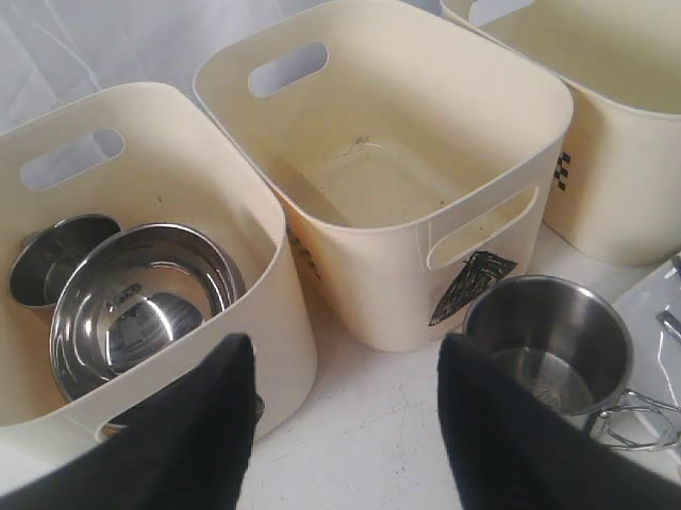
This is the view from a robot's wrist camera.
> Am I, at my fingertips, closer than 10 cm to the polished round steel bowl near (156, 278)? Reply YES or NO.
NO
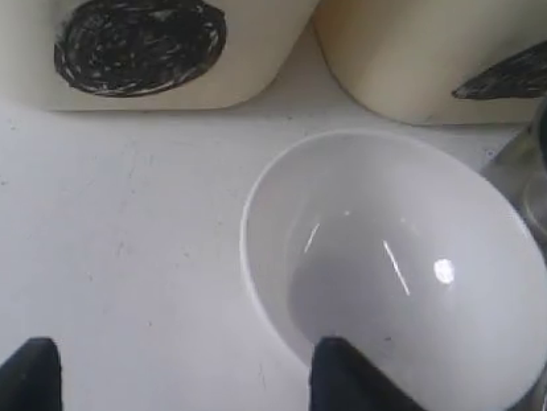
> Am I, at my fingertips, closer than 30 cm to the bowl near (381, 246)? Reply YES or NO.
YES
